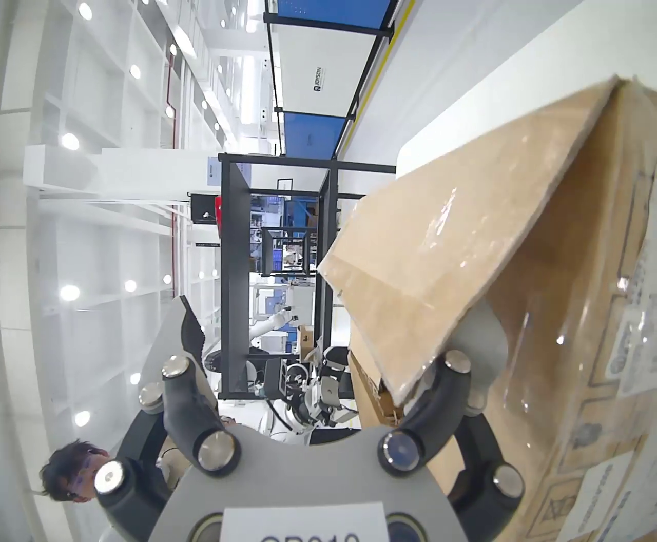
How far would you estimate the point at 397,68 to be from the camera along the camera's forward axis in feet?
6.66

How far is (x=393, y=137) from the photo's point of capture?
2.10m

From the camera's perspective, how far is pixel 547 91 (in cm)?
22.1

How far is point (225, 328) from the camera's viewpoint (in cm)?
77.8

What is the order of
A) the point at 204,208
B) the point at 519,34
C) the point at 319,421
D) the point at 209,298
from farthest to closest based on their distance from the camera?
1. the point at 209,298
2. the point at 204,208
3. the point at 519,34
4. the point at 319,421

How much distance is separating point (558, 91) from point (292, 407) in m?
0.59

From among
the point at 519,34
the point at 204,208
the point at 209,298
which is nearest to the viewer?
the point at 519,34

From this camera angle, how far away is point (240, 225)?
0.90m

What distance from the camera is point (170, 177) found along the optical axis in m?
3.96

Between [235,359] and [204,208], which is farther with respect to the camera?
[204,208]

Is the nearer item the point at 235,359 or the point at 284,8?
the point at 235,359

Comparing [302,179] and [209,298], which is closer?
[302,179]

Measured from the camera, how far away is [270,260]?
1.82 m

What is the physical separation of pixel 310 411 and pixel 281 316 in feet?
4.19

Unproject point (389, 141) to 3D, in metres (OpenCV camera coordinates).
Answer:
(0.648, -1.191, 2.185)

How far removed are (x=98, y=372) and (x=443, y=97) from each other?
5323 mm

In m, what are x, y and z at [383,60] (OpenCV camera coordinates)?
(0.654, -2.127, 2.306)

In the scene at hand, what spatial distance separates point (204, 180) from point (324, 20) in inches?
118.15

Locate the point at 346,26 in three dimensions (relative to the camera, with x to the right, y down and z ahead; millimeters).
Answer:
(249, -2171, 1998)

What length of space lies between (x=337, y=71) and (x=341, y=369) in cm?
312.5

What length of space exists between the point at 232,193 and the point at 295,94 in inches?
112.14

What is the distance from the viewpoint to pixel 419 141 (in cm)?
50.1

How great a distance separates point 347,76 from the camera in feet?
8.49
